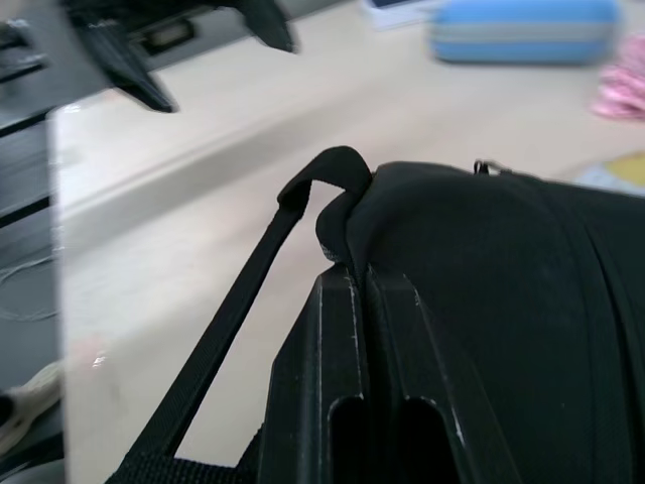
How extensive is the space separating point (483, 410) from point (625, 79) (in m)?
0.408

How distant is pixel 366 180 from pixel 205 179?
0.895ft

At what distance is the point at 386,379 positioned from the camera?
6.3 centimetres

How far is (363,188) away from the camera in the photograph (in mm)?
117

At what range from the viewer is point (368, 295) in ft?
0.265

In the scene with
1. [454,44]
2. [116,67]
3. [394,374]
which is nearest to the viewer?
[394,374]

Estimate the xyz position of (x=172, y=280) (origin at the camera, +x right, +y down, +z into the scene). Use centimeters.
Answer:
(-10.5, 2.7, 28.0)

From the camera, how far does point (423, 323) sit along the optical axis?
2.75 inches

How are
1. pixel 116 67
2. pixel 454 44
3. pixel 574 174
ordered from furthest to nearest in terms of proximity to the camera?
pixel 454 44, pixel 574 174, pixel 116 67

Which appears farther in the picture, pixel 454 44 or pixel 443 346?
pixel 454 44

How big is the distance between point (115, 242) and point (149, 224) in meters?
0.030

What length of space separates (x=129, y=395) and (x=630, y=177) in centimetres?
36.5

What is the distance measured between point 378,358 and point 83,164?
1.454 ft

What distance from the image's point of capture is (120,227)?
0.332m

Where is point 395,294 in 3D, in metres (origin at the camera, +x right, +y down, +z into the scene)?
(0.014, 0.010, 0.076)

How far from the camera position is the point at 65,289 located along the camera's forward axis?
0.951 feet

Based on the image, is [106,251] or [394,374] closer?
[394,374]

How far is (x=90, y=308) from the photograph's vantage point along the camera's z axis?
27.5cm

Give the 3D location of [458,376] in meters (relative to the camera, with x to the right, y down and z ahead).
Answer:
(0.022, 0.021, 0.062)

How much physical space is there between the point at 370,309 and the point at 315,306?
0.011 meters

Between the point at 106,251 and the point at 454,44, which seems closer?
the point at 106,251

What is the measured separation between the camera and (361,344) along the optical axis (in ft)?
0.215

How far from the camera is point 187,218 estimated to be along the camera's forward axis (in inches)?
12.90
